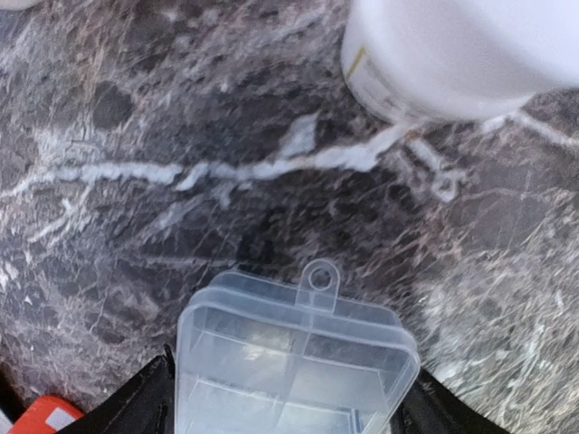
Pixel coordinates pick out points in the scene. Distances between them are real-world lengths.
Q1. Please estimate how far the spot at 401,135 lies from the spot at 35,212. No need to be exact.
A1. 0.13 meters

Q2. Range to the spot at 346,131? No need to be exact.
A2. 0.08 meters

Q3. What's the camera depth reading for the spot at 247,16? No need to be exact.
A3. 0.07 meters

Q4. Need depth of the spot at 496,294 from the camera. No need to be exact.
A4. 0.08 meters

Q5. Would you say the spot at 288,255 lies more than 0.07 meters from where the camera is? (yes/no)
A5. Yes

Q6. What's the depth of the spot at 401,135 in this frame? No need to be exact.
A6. 0.08 meters

